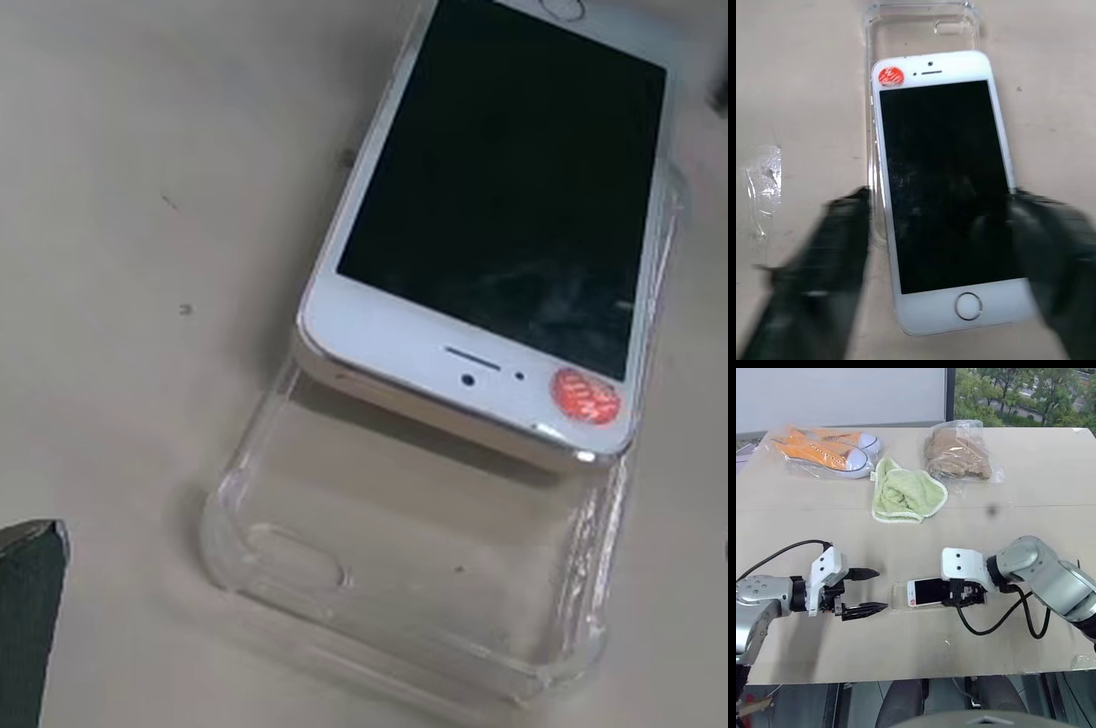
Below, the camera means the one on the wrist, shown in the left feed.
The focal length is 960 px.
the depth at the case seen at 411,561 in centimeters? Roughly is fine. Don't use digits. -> fourteen centimetres
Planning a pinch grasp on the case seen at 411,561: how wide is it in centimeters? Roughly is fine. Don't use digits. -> six centimetres
